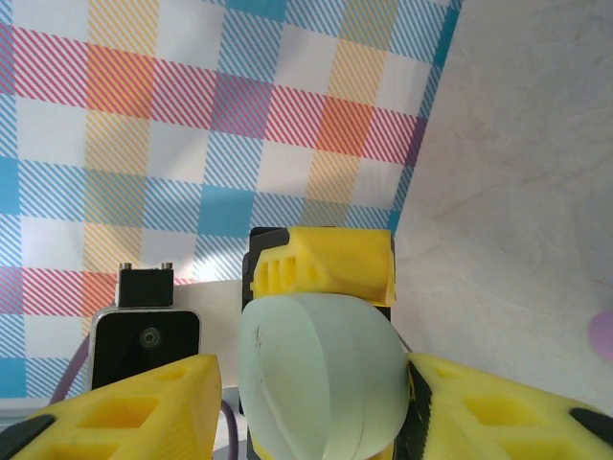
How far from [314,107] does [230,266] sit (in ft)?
1.018

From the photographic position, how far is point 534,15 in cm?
42.7

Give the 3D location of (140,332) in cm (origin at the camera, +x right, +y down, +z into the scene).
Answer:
(-6.5, 4.1, 15.1)

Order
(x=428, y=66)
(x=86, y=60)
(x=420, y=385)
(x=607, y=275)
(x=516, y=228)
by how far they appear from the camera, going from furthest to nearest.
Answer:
(x=428, y=66) → (x=86, y=60) → (x=516, y=228) → (x=607, y=275) → (x=420, y=385)

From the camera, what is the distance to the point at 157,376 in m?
0.077

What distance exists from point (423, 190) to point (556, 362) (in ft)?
1.024

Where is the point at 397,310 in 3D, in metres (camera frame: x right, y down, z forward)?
(0.162, 0.134, 0.635)

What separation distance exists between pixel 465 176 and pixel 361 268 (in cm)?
46.1

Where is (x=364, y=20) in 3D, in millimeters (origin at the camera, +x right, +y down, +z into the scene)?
(98, -330, 586)

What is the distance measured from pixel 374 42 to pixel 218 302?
562 mm

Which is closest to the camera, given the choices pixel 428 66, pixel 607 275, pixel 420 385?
pixel 420 385

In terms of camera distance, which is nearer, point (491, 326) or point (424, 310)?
point (491, 326)

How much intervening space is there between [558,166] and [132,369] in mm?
420

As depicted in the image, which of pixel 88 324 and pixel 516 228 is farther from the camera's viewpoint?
pixel 88 324

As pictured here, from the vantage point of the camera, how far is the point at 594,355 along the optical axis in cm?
32.9

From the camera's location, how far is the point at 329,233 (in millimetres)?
116

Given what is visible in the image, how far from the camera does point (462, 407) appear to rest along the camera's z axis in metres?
0.064

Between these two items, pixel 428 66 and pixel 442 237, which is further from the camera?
pixel 428 66

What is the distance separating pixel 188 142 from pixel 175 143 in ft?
0.062

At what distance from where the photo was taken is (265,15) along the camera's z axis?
55.1 cm

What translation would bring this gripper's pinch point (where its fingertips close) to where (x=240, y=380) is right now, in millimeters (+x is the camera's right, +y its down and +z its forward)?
(-18, 6, 9)

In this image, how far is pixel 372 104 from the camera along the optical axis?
0.635 metres

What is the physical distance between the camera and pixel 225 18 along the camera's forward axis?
21.27 inches

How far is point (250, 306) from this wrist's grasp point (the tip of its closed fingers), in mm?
23

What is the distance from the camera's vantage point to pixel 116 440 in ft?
0.191

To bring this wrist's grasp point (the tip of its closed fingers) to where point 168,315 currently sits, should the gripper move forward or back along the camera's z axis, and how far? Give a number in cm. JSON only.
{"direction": "forward", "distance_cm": 6.4}

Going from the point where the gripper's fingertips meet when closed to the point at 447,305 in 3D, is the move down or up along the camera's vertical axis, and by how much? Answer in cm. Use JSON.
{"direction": "down", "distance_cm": 6.7}
